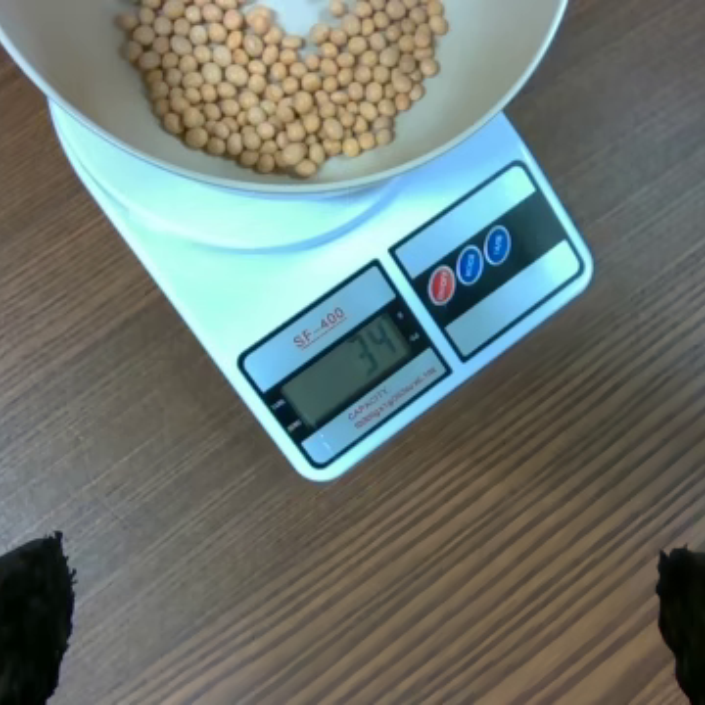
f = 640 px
Is the small white scale at (351, 320) positioned less than 30cm from the arm's fingertips? Write 1 for yes and 0 for no.
1
Which horizontal and vertical shift centers the end effector on the white bowl at (59, 36)?
9.6cm left / 7.5cm up
How far the fingers are from the display at (373, 351)?
roughly 16.0cm
How far should I advance the hand so its fingertips are level with the white bowl at (59, 36)?
roughly 14.1cm
